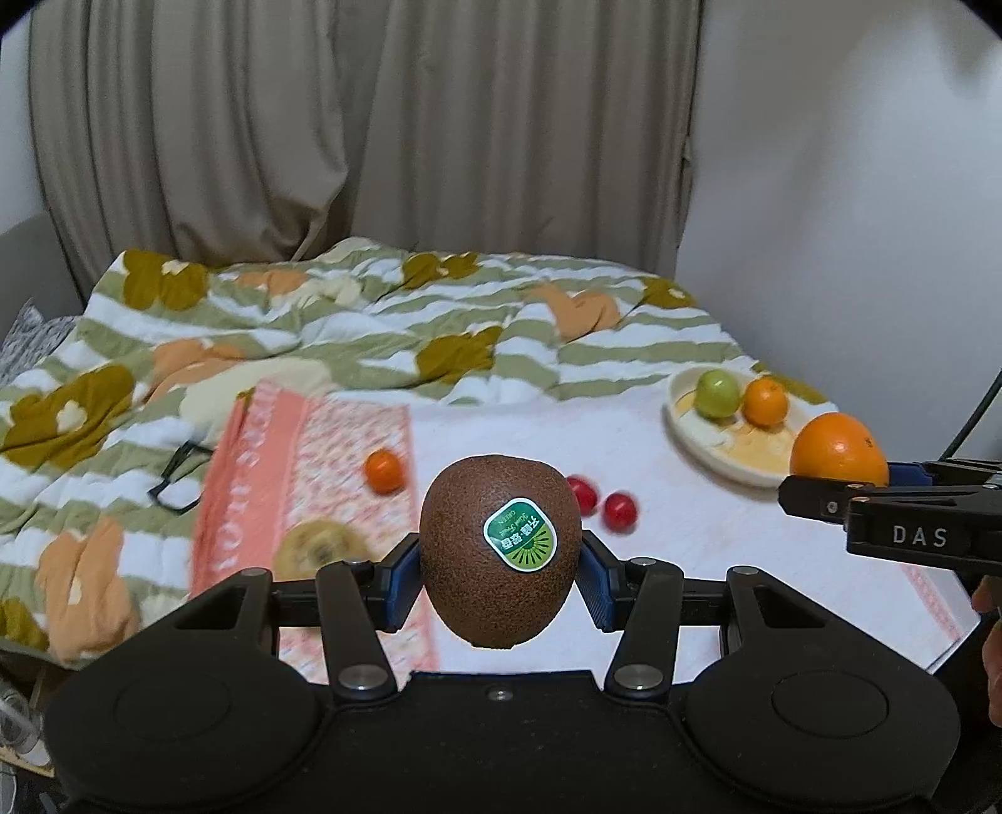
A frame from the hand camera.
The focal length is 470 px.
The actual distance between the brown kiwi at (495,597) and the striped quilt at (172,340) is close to 100.0cm.
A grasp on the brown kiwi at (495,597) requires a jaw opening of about 4.5cm.
